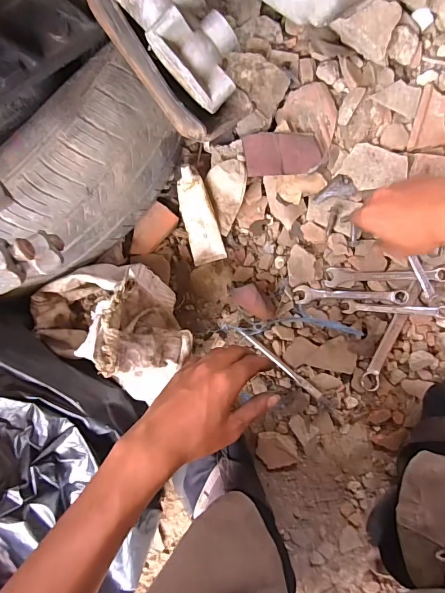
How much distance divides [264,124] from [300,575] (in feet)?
1.991

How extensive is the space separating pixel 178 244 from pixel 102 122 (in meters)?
0.204

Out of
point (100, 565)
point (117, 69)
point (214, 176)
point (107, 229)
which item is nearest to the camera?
point (100, 565)

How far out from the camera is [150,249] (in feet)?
1.750

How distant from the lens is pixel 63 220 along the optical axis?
1.318 ft

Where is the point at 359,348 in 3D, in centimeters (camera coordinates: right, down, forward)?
(18.2, 6.9, 51.8)

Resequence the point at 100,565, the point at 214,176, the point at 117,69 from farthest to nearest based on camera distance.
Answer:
the point at 214,176 → the point at 117,69 → the point at 100,565

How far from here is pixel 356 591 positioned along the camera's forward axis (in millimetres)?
526

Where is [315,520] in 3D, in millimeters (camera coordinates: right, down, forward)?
(126, 303, 531)

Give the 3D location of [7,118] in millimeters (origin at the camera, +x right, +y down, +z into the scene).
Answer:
(-238, -197, 427)

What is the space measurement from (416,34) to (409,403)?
49.2 centimetres

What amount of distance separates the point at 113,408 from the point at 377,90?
0.526 m

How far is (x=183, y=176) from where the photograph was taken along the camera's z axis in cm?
49.3

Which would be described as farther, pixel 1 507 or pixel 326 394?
pixel 326 394

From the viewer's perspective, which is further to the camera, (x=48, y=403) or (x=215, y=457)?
(x=215, y=457)

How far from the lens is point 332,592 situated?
52.8 centimetres

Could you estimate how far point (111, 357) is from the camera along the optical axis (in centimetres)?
37.6

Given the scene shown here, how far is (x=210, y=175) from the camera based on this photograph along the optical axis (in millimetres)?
513

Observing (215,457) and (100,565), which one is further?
(215,457)

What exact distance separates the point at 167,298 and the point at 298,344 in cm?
18.7

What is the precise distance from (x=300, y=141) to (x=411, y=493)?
44.0cm

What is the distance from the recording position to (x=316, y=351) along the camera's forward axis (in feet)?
1.713

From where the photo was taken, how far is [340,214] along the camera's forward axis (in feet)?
1.726
